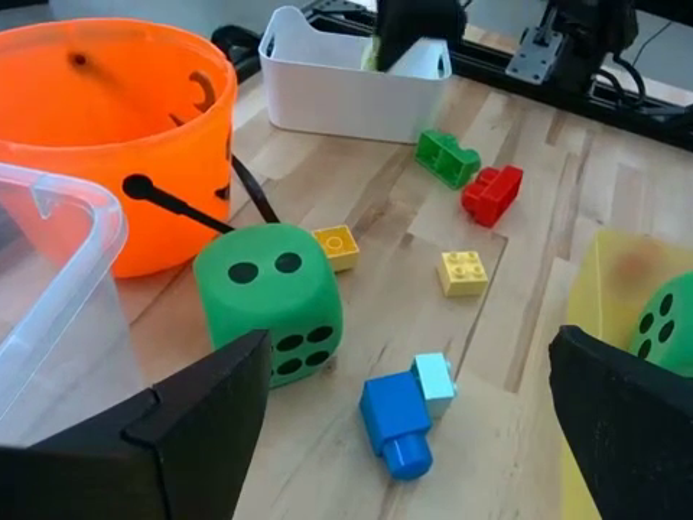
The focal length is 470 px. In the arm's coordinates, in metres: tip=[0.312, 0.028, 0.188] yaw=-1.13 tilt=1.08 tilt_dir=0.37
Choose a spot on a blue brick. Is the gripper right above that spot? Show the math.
Blue brick: pixel (394, 412)
Going straight down, the gripper lands: below the picture
Gap right in the picture ≈ 0.027 m
Gap up in the picture ≈ 0.062 m
Picture right, in the arm's axes = (cos(yaw), sin(yaw)) = (cos(-1.13), sin(-1.13)) = (0.427, -0.904)
Picture up, in the arm's axes = (-sin(yaw), cos(yaw)) = (0.904, 0.427)
Move = gap right × picture right + gap up × picture up = 0.027 × (0.427, -0.904) + 0.062 × (0.904, 0.427) = (0.068, 0.002) m
Goal = tip + move = (0.312, 0.028) + (0.068, 0.002) = (0.380, 0.030) m
Distance to move = √(0.068² + 0.002²) = 0.068 m
Lined up (within 0.02 m)? 0.068 ≥ 0.02, so no
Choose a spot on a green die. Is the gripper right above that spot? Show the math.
Green die: pixel (263, 272)
Going straight down, the gripper lands: below the picture
Gap right in the picture ≈ -0.057 m
Gap up in the picture ≈ 0.123 m
Picture right, in the arm's axes = (cos(yaw), sin(yaw)) = (cos(-1.13), sin(-1.13)) = (0.427, -0.904)
Picture up, in the arm's axes = (-sin(yaw), cos(yaw)) = (0.904, 0.427)
Move = gap right × picture right + gap up × picture up = -0.057 × (0.427, -0.904) + 0.123 × (0.904, 0.427) = (0.087, 0.104) m
Goal = tip + move = (0.312, 0.028) + (0.087, 0.104) = (0.399, 0.132) m
Distance to move = √(0.087² + 0.104²) = 0.136 m
Lined up (within 0.02 m)? 0.136 ≥ 0.02, so no
